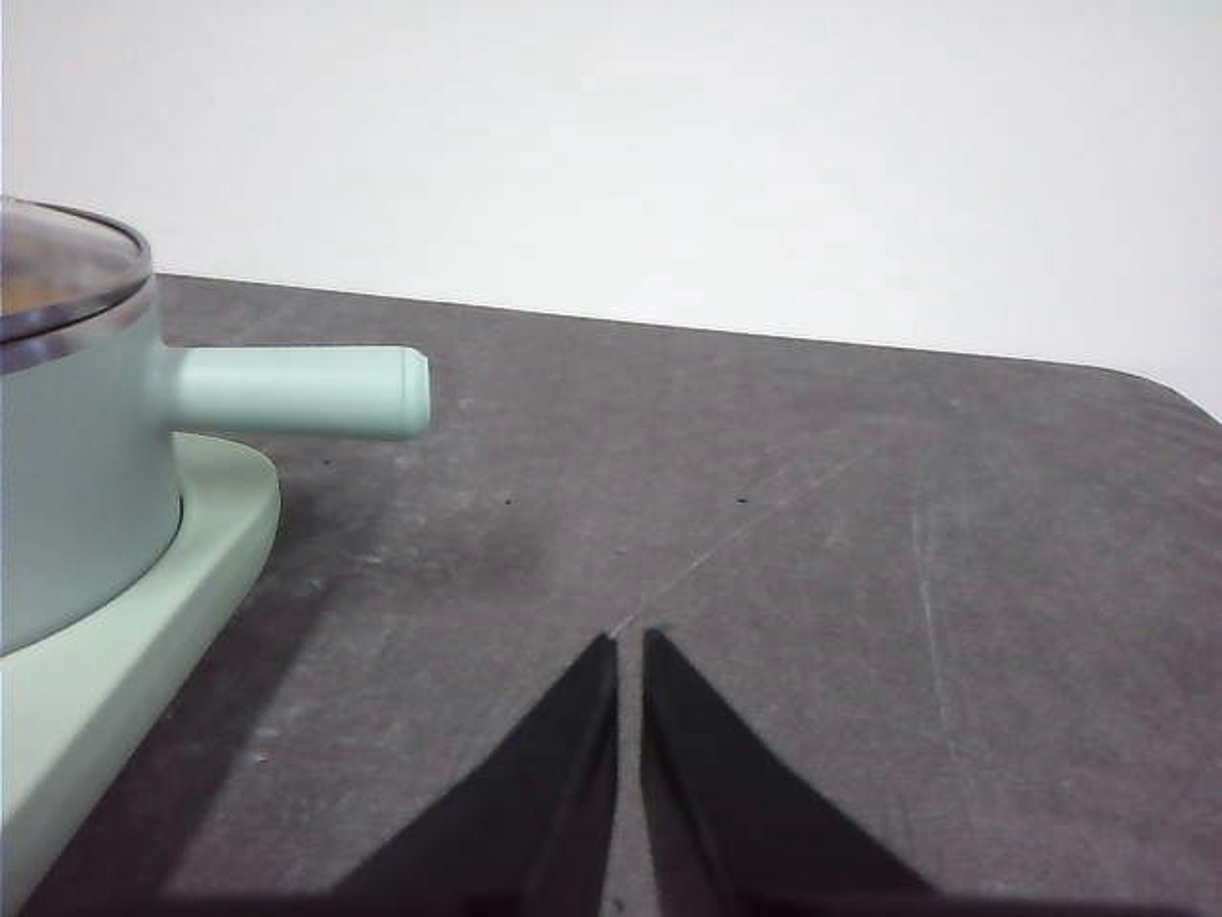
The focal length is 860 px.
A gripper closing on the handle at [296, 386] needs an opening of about three centimetres.
